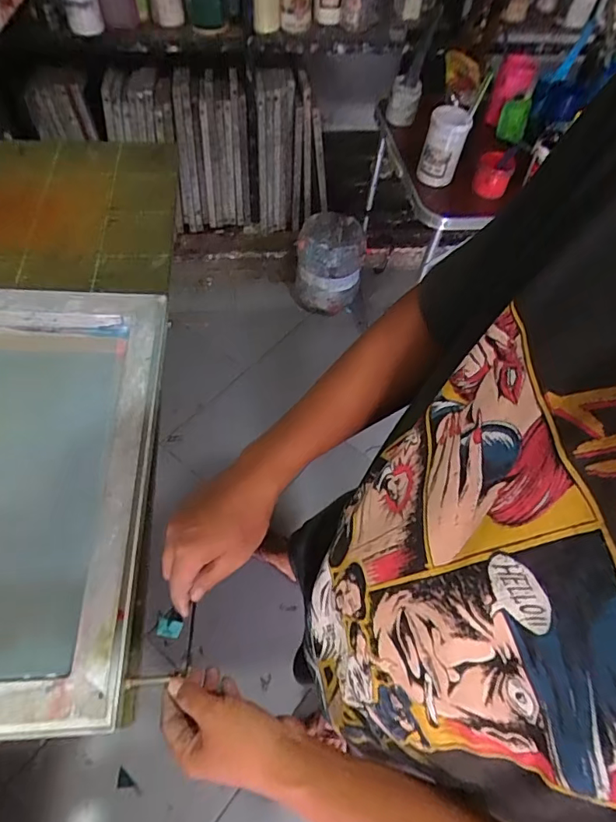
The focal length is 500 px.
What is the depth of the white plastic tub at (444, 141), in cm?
120.2
